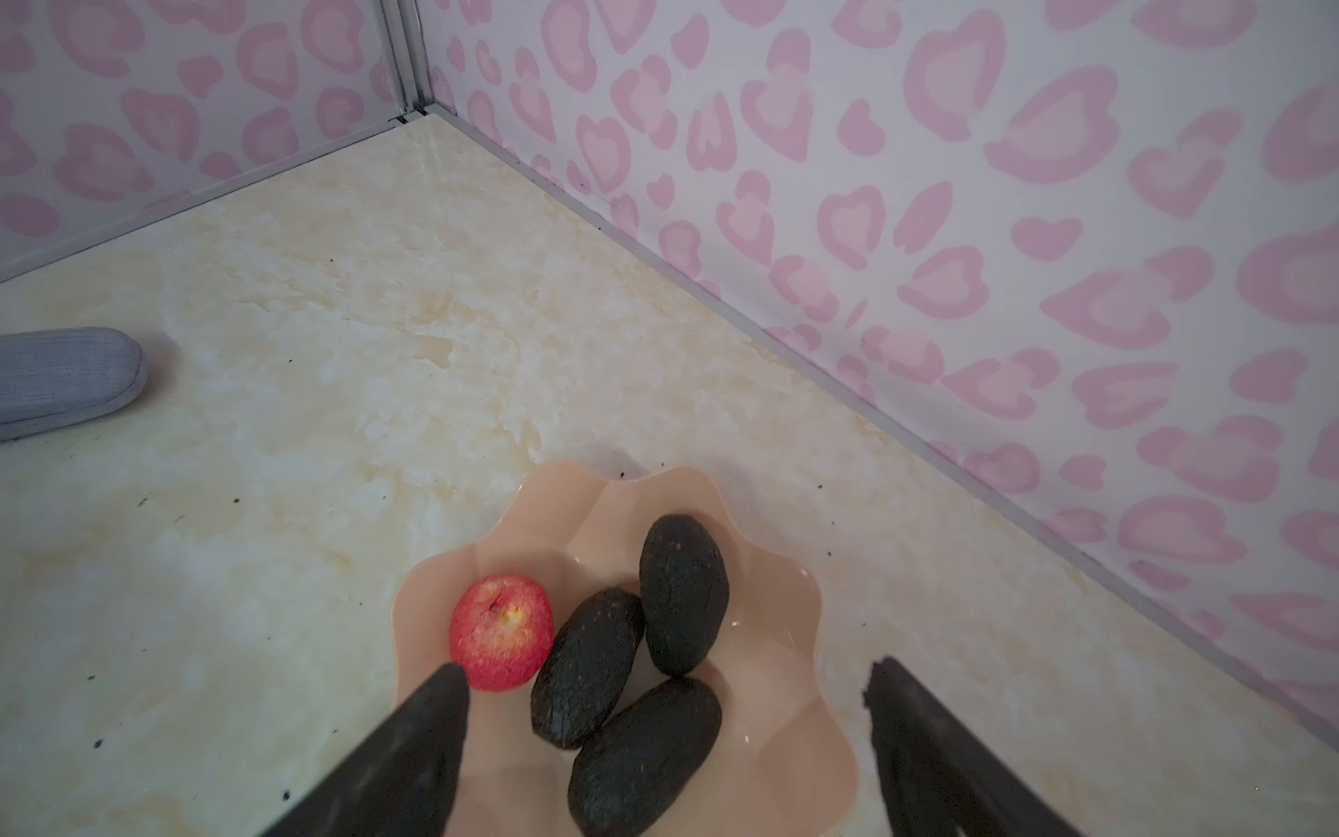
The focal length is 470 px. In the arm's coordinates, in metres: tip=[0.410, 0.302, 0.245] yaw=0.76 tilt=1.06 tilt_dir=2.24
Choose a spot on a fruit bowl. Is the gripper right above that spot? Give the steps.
Fruit bowl: pixel (774, 782)
Where the gripper would land: (600, 726)
Offset right in the image: about 0.099 m
Offset up in the image: about -0.025 m
Image right, in the arm's axes = (cos(yaw), sin(yaw)) = (cos(0.76), sin(0.76)) = (0.725, 0.689)
Image up, in the arm's axes = (-sin(yaw), cos(yaw)) = (-0.689, 0.725)
Move = offset right * image right + offset up * image up = 0.099 * (0.725, 0.689) + (-0.025) * (-0.689, 0.725) = (0.089, 0.050) m
Goal = tip + move = (0.410, 0.302) + (0.089, 0.050) = (0.499, 0.352) m
Distance to move = sqrt(0.089^2 + 0.050^2) = 0.102 m
Lined up (within 0.02 m)? 0.102 >= 0.02, so no
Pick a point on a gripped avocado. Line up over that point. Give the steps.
Gripped avocado: pixel (583, 675)
Where the gripper would land: (600, 726)
Offset right in the image: about -0.011 m
Offset up in the image: about 0.022 m
Image right, in the arm's axes = (cos(yaw), sin(yaw)) = (cos(0.76), sin(0.76)) = (0.725, 0.689)
Image up, in the arm's axes = (-sin(yaw), cos(yaw)) = (-0.689, 0.725)
Move = offset right * image right + offset up * image up = -0.011 * (0.725, 0.689) + 0.022 * (-0.689, 0.725) = (-0.023, 0.008) m
Goal = tip + move = (0.410, 0.302) + (-0.023, 0.008) = (0.387, 0.310) m
Distance to move = sqrt((-0.023)^2 + 0.008^2) = 0.024 m
Lined up already (within 0.02 m)? 0.024 >= 0.02, so no
